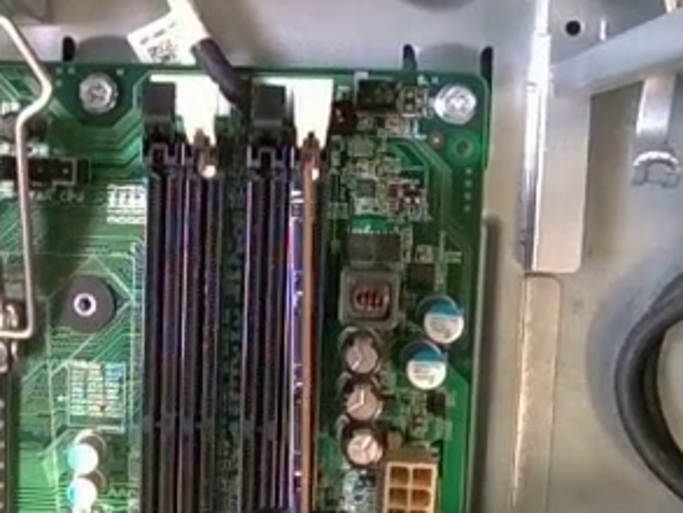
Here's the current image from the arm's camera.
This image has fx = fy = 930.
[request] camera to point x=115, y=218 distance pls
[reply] 18.7 cm
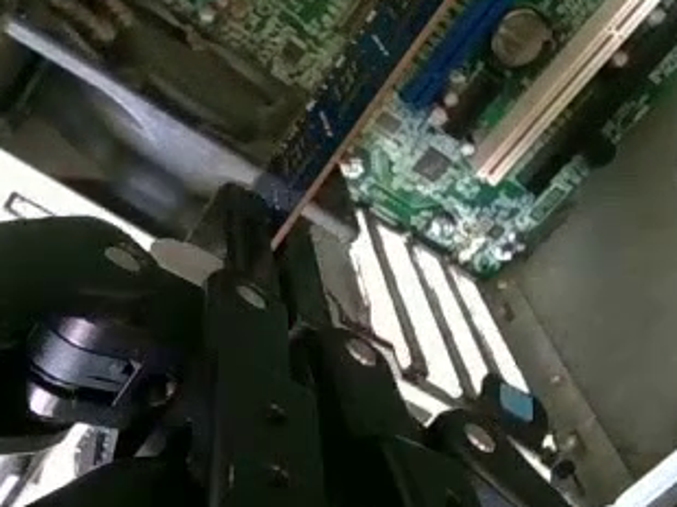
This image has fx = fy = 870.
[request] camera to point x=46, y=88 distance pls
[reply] 17.6 cm
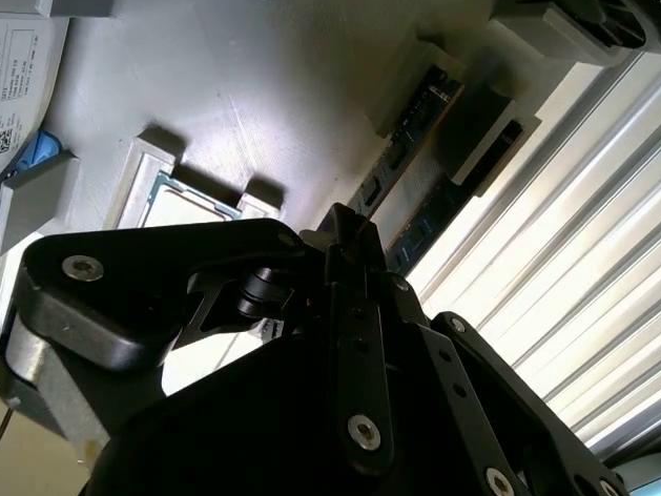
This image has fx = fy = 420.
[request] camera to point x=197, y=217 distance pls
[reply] 17.7 cm
